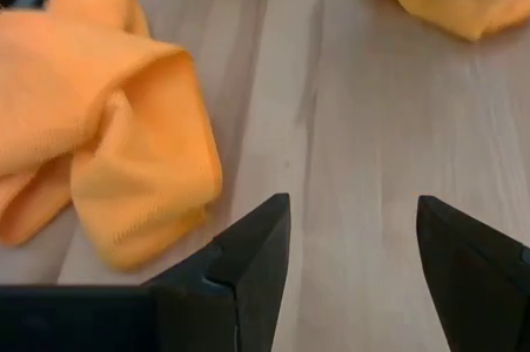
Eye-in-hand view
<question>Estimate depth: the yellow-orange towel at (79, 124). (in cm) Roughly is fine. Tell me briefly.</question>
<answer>Estimated at 21 cm.</answer>
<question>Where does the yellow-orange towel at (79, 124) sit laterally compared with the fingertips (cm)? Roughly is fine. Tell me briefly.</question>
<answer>14 cm left or so.</answer>
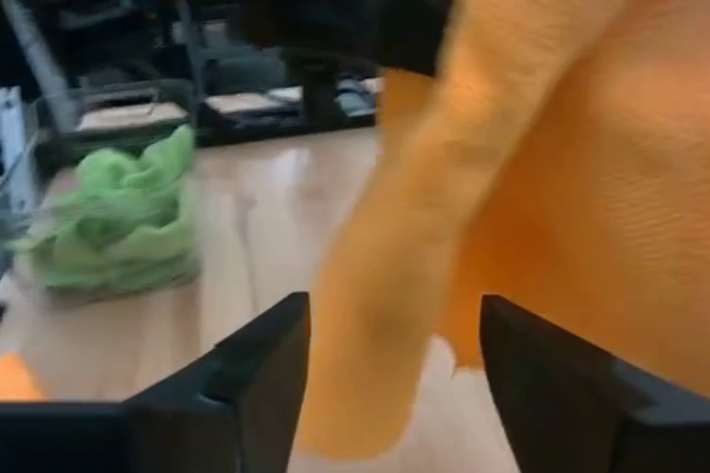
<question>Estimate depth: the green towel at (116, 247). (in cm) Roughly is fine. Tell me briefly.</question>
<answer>Estimated at 37 cm.</answer>
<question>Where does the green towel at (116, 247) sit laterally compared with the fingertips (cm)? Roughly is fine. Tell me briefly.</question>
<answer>21 cm left or so.</answer>
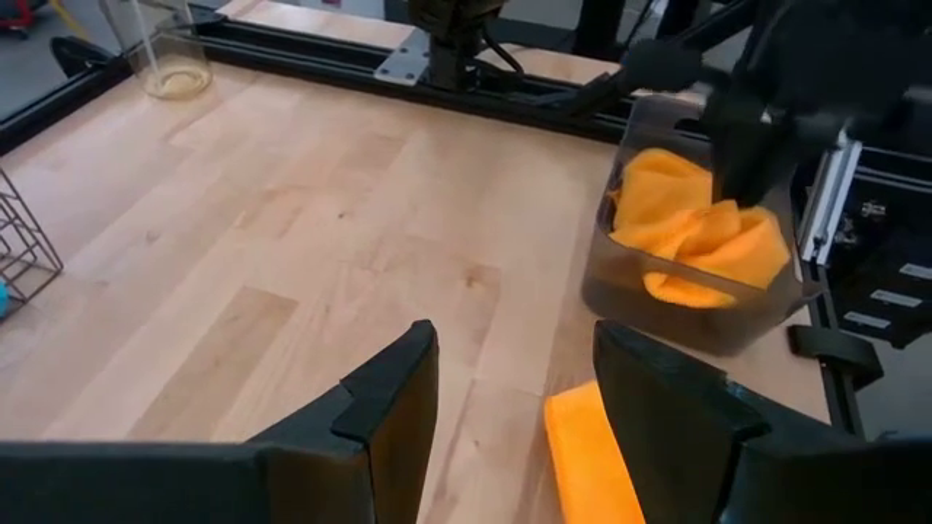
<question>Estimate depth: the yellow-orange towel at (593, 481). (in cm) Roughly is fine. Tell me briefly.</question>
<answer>Estimated at 25 cm.</answer>
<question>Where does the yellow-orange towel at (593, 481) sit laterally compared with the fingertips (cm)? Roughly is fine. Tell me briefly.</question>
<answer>5 cm right or so.</answer>
